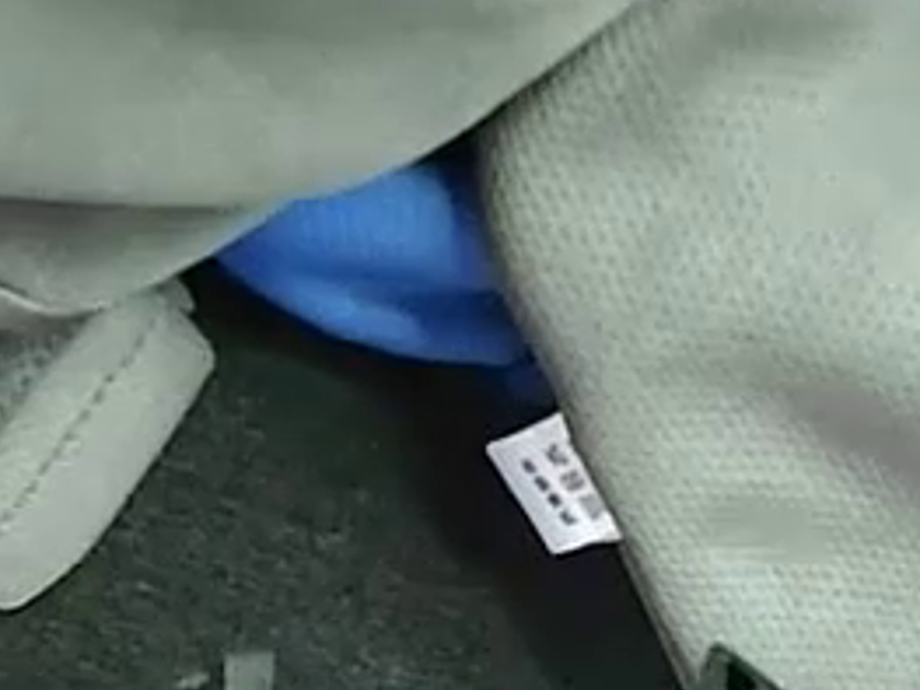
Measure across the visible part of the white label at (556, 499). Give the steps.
Physical span ~ 1.5 cm
Edges: (522, 431), (580, 547)
Apparent span = sqrt((580 - 522)**2 + (547 - 431)**2) = 130 px
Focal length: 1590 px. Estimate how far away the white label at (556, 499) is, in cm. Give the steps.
Depth = focal length * physical span / apparent span = 1590 * 1.5 / 130 = 18.3 cm
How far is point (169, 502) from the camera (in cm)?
17.9
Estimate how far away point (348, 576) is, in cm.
18.1
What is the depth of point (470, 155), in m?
0.155
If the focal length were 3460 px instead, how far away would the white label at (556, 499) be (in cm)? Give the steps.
Depth = focal length * physical span / apparent span = 3460 * 1.5 / 130 = 39.9 cm
